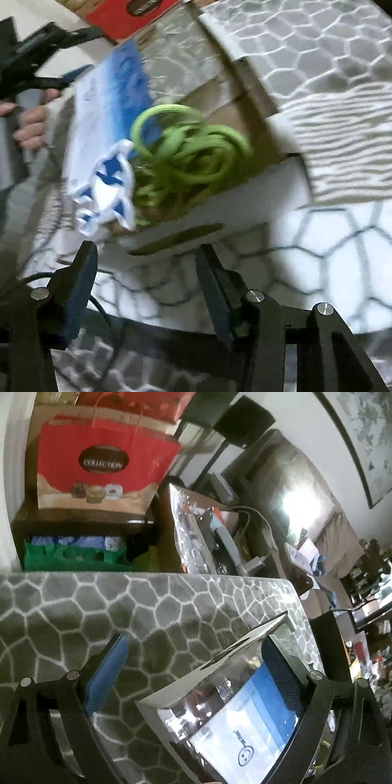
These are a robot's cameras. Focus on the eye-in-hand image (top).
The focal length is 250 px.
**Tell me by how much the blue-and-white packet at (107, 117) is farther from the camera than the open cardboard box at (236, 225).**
40 mm.

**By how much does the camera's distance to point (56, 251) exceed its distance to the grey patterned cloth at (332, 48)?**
115 mm.

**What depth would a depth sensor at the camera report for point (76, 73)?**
298 mm.

